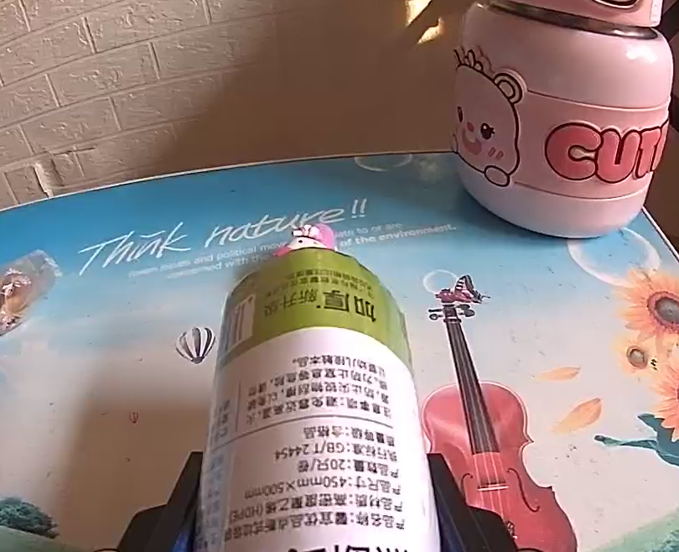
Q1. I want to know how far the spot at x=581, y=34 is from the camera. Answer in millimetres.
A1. approx. 168 millimetres

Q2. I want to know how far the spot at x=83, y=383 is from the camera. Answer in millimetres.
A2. approx. 184 millimetres

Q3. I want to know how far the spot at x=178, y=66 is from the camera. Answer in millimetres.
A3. approx. 743 millimetres

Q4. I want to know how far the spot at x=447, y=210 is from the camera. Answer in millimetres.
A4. approx. 255 millimetres

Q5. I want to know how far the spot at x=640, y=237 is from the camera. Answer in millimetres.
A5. approx. 230 millimetres

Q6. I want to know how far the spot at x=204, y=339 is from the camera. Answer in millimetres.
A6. approx. 198 millimetres

